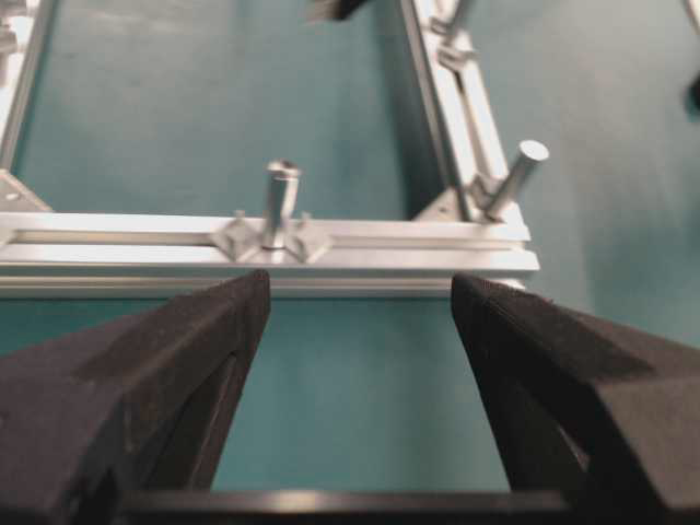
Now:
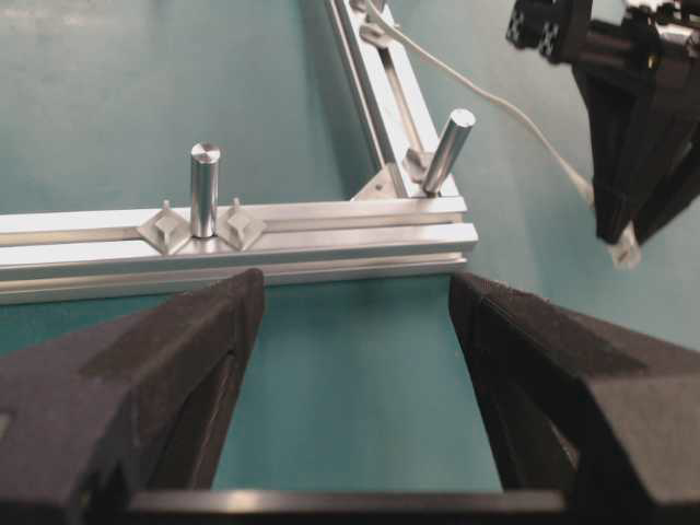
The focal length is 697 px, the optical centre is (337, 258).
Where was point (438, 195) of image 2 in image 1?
[500, 222]
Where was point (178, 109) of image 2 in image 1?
[254, 120]
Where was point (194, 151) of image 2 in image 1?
[270, 167]
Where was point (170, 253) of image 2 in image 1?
[238, 261]
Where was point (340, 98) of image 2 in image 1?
[411, 119]
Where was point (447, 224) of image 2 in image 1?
[508, 251]
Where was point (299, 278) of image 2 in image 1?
[358, 294]
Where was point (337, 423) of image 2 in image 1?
[385, 440]
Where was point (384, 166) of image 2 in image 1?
[449, 190]
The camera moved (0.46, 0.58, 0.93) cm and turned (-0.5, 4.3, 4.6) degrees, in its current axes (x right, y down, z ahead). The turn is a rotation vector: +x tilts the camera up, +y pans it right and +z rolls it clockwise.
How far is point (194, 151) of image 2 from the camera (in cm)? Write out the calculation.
Same point in image 1: (270, 167)
Lens distortion: small
Corrected for the turn = (270, 167) rotated by (0.5, -4.3, -4.6) degrees = (209, 168)
Shift in y = 168 - 151 = 17 px
Pixels from centre = 168 - 258 = -90 px
Depth = (focal length · move down - pixels from centre · move ahead) / shift = (697 · 0.58 - (-90) · 0.93) / 17 = (404.26 - (-83.7)) / 17 = 487.96 / 17 = 28.7 cm
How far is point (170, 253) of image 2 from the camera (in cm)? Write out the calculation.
Same point in image 1: (238, 261)
Lens distortion: small
Corrected for the turn = (238, 261) rotated by (0.5, -4.3, -4.6) degrees = (184, 265)
Shift in x = 184 - 170 = 14 px
Pixels from centre = 184 - 337 = -153 px
Depth = (focal length · move right - pixels from centre · move ahead) / shift = (697 · 0.46 - (-153) · 0.93) / 14 = (320.62 - (-142.29)) / 14 = 462.91 / 14 = 33.1 cm
